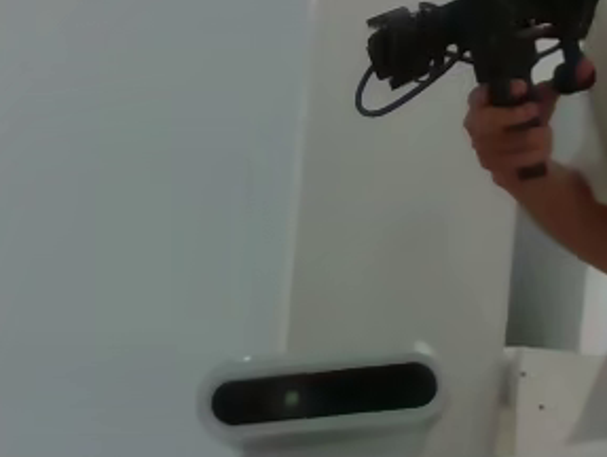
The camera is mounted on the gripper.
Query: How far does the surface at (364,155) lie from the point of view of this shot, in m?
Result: ~1.885 m
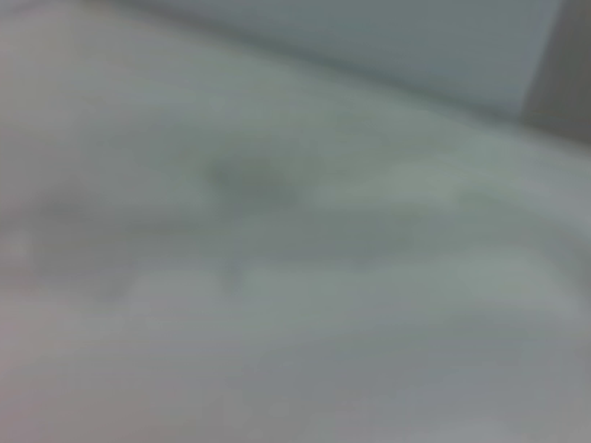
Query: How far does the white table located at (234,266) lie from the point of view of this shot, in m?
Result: ~0.450 m
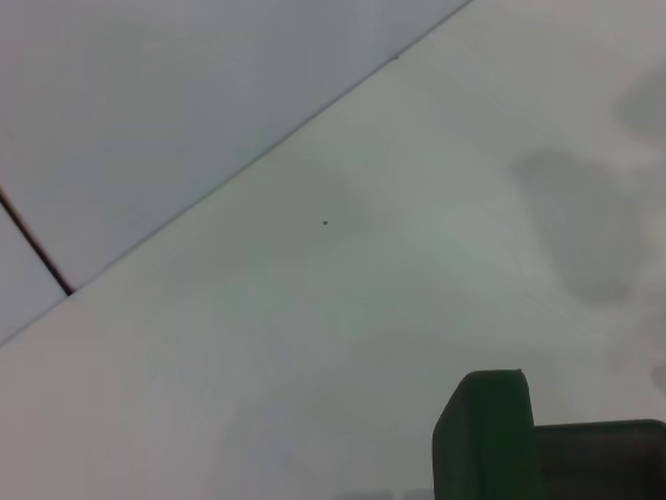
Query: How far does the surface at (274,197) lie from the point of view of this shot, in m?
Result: ~0.450 m
